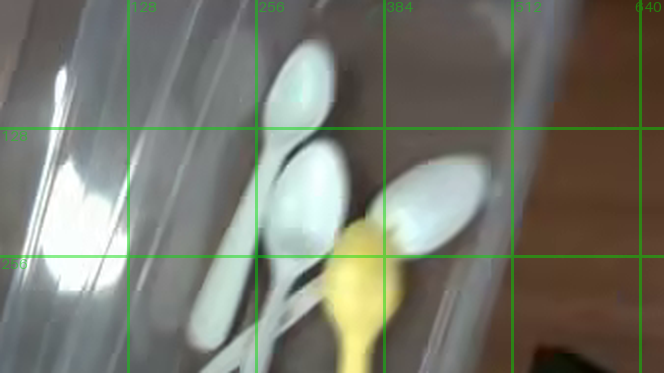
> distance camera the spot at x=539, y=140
314 millimetres.
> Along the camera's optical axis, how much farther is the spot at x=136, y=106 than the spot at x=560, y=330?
55 millimetres, approximately.
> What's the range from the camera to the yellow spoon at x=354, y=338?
Estimated at 294 millimetres.
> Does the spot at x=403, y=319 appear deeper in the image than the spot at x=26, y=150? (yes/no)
No
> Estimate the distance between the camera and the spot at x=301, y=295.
Close to 313 millimetres.
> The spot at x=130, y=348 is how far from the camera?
Roughly 327 millimetres from the viewpoint.
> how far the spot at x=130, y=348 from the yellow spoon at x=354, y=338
Around 120 millimetres, point to point.
